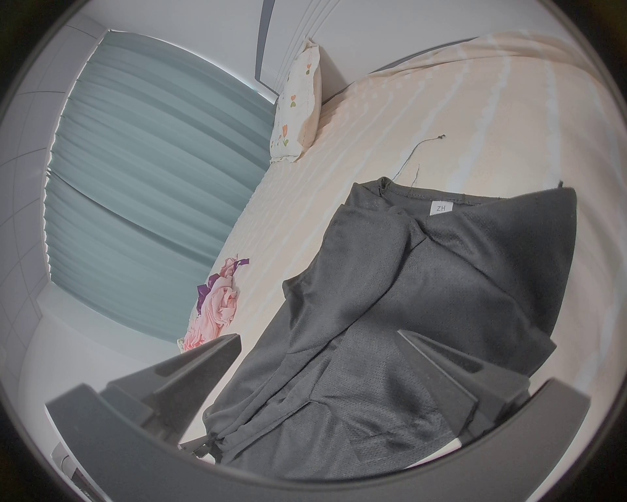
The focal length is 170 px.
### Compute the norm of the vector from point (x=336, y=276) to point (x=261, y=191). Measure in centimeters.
82.4 centimeters

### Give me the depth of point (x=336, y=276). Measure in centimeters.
16.9 centimeters

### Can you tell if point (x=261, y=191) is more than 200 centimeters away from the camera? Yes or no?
no

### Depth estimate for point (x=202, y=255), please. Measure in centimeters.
151.9 centimeters

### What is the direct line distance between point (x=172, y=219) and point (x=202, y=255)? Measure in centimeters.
46.0 centimeters

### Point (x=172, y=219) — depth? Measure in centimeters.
126.6 centimeters

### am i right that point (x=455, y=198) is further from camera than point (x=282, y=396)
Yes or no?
no

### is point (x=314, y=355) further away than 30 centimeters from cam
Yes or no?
no

